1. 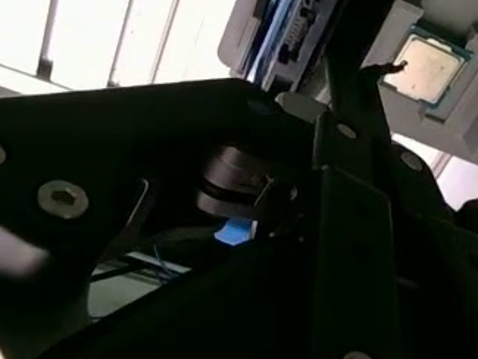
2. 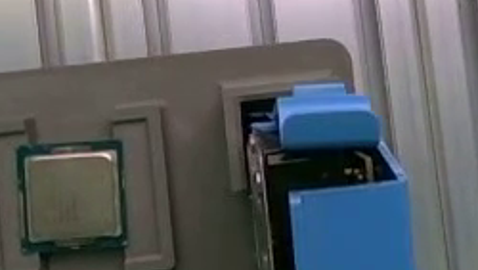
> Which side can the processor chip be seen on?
left
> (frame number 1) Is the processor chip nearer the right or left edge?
right
